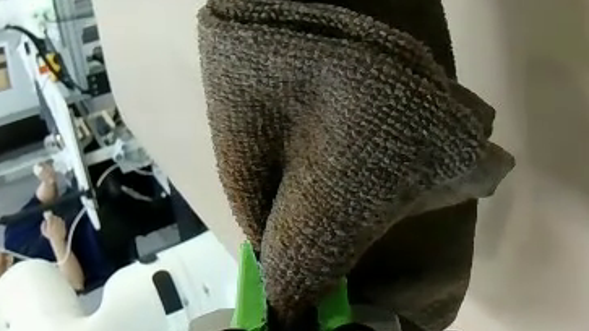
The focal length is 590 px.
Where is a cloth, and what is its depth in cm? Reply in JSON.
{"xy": [357, 156], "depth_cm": 11.2}
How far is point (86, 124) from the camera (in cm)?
222.4
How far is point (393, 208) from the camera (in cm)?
11.5
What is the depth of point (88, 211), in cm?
226.7
